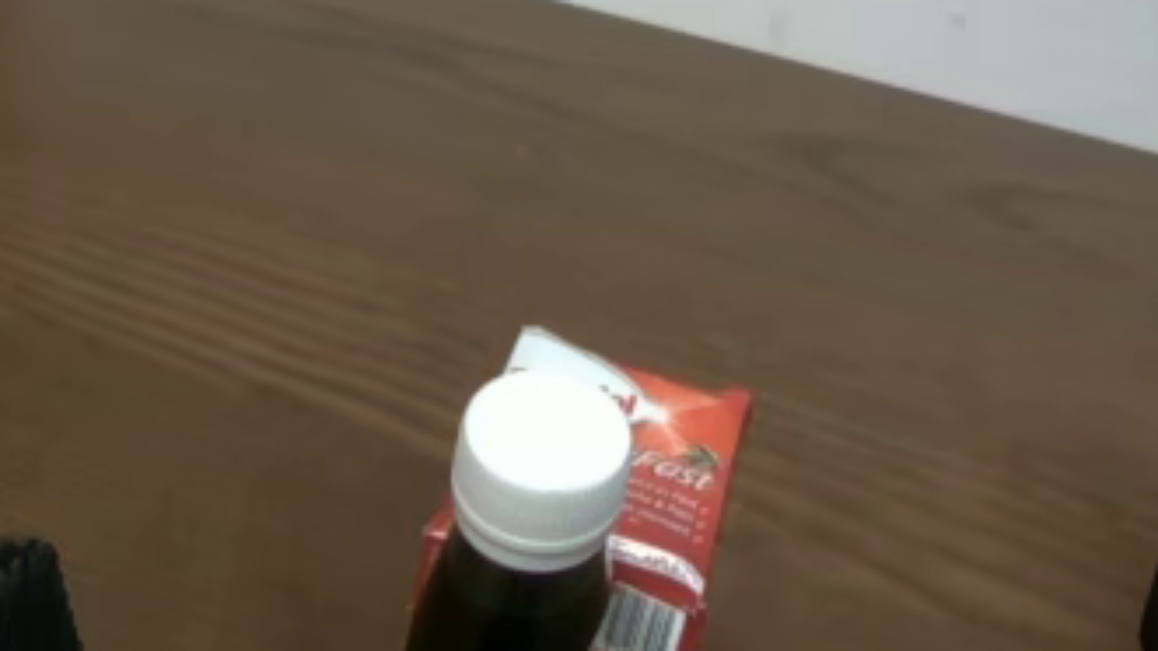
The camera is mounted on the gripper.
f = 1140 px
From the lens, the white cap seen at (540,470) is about 19 cm away.
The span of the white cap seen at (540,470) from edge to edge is 3 cm.
